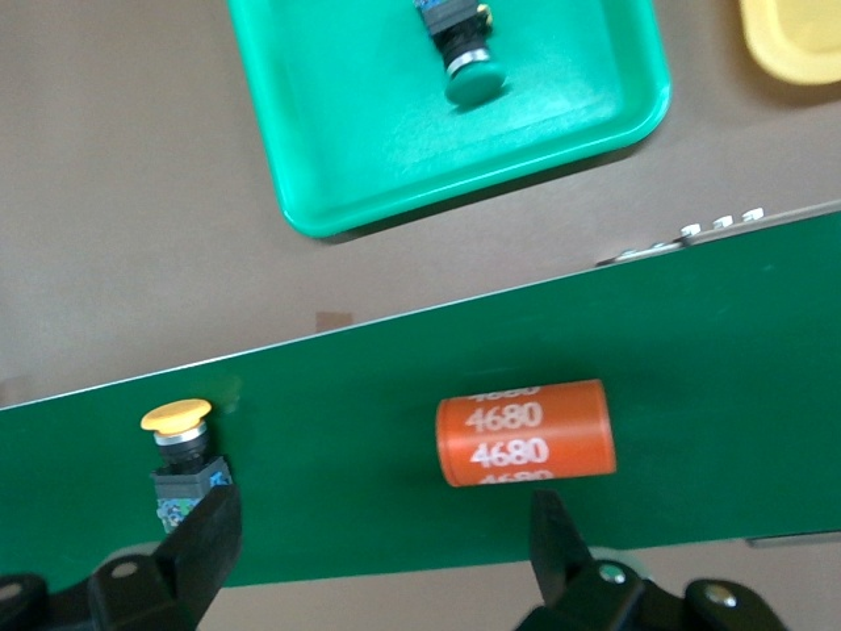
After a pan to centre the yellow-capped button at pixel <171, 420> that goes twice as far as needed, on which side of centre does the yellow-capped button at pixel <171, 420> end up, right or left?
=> right
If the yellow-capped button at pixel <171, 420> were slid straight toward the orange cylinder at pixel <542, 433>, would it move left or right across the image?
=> right
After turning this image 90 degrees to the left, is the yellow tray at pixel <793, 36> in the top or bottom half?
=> top
